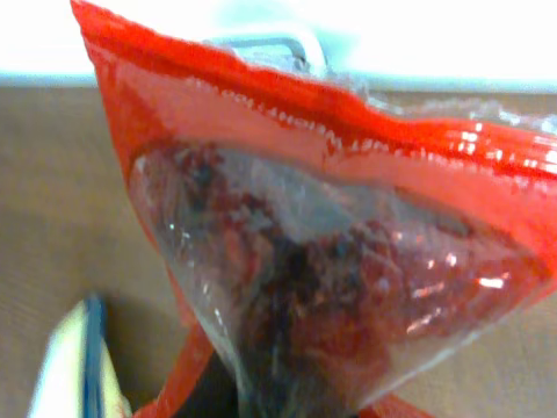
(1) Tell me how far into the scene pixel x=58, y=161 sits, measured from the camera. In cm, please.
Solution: The depth of pixel x=58, y=161 is 37.2 cm.
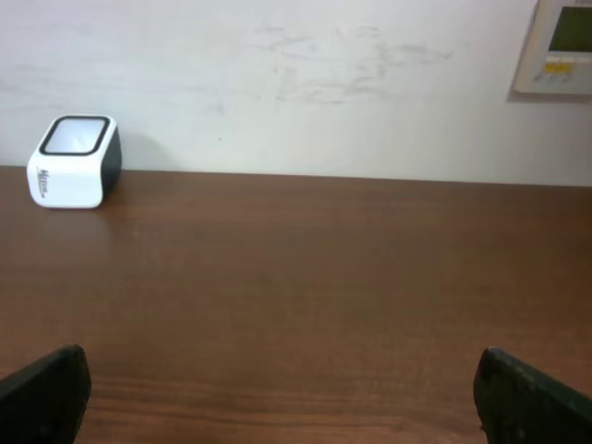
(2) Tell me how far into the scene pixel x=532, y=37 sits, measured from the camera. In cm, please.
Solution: The depth of pixel x=532, y=37 is 54.4 cm.
